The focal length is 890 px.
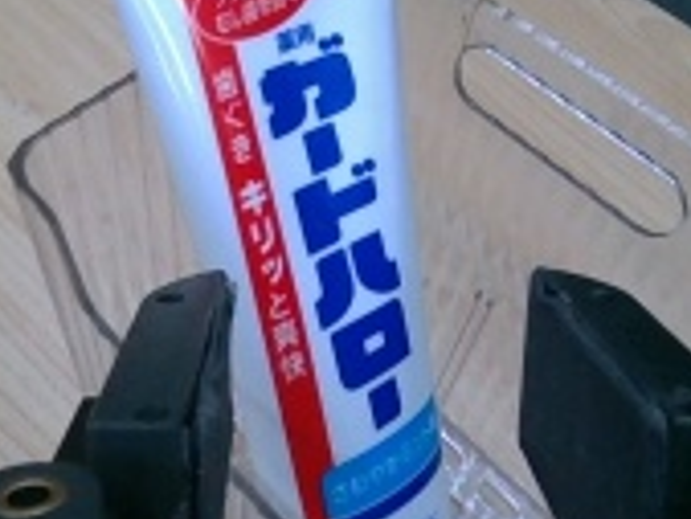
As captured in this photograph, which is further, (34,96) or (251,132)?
(34,96)

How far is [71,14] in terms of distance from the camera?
0.33 metres

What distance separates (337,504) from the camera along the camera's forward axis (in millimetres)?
164

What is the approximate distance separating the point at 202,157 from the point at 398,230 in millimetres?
38

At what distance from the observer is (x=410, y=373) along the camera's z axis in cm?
16.8

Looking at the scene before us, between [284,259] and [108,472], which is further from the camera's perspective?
[284,259]

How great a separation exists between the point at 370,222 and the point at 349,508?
0.05 metres

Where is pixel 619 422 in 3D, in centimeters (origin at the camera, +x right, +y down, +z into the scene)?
(2.3, 1.4, 7.7)

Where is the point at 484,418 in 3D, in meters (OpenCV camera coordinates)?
(0.038, 0.044, 0.246)

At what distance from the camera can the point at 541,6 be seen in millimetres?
374

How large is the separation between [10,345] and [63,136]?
0.363 ft

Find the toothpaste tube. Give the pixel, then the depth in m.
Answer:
(316, 226), 0.153 m

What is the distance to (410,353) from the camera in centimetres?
16.7

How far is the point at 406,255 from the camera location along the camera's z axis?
0.536 feet

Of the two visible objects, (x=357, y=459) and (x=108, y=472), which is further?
(x=357, y=459)

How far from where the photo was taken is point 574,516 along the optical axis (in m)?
0.09

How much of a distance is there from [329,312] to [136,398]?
0.277ft

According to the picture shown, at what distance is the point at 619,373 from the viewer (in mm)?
79
